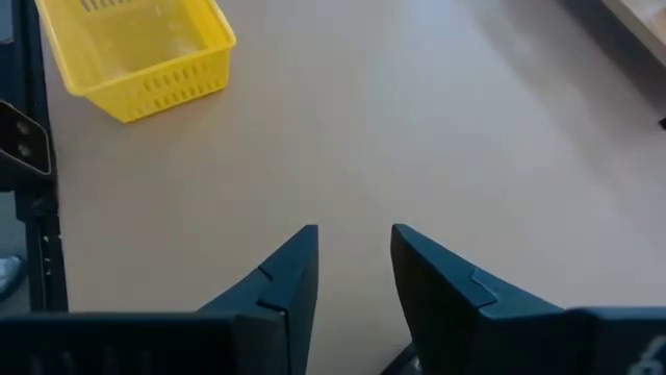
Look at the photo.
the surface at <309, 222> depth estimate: 24.9 centimetres
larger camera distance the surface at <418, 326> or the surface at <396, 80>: the surface at <396, 80>
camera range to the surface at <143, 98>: 24.7 centimetres
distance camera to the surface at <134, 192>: 24.8 centimetres
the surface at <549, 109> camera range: 31.3 centimetres
